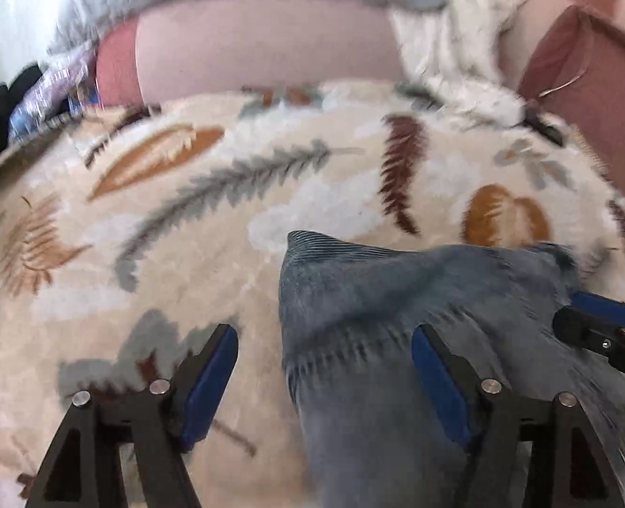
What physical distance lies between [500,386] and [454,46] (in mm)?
512

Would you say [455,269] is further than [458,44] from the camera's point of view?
No

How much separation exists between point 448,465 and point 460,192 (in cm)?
25.4

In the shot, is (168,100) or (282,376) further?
(168,100)

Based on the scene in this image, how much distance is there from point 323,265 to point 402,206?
139 millimetres

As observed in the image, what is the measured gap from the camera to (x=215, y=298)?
0.186m

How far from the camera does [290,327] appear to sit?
13.5 cm

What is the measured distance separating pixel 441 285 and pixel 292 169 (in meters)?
0.187

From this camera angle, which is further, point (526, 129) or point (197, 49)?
point (526, 129)

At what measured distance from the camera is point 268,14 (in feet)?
1.039

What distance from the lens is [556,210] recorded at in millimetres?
260

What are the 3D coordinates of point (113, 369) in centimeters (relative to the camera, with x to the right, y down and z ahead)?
(-13.4, 7.7, 14.8)

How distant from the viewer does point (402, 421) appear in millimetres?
98

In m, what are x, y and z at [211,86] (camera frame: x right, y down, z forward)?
(-0.153, -0.251, 0.363)

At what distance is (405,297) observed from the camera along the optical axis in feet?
0.421

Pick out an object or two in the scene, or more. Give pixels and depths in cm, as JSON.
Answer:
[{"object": "pink cushion", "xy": [266, 45], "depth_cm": 34.3}]

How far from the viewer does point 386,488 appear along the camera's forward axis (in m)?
0.083

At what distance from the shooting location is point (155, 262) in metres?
0.200
